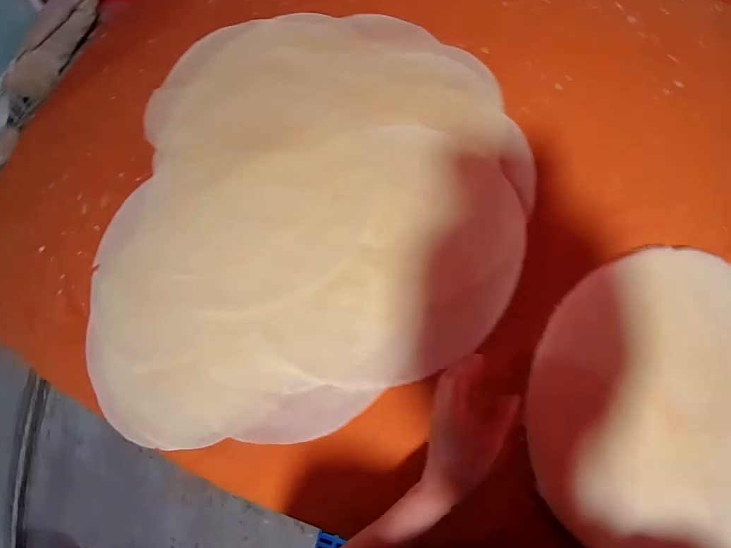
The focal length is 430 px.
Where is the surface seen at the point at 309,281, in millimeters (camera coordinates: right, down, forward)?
(-70, 9, 538)

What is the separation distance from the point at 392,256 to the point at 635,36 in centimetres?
64.7

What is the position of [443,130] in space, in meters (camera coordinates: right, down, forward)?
(0.106, -0.206, 0.586)

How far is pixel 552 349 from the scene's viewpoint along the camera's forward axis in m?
0.431

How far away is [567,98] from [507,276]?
32.8 centimetres

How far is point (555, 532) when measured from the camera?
0.378 meters

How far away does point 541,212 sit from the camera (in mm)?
517

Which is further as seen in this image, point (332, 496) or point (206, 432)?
point (206, 432)

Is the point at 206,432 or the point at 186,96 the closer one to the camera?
the point at 206,432

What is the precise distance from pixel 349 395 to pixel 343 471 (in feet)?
0.288

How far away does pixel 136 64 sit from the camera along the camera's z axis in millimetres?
934

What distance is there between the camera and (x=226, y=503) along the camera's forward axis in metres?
1.259

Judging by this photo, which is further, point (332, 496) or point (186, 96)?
point (186, 96)

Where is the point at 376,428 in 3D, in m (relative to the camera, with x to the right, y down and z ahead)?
(0.009, 0.170, 0.457)

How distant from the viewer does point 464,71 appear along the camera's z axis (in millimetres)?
631

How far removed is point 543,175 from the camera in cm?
53.2

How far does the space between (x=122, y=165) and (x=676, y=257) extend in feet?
3.164

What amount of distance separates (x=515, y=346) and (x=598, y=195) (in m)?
0.237

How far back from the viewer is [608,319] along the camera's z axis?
16.51 inches

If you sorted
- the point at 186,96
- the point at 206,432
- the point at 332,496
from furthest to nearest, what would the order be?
the point at 186,96 > the point at 206,432 > the point at 332,496

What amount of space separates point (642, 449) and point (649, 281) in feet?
0.644

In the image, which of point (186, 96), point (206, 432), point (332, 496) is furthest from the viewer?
point (186, 96)

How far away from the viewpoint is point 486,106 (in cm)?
59.7
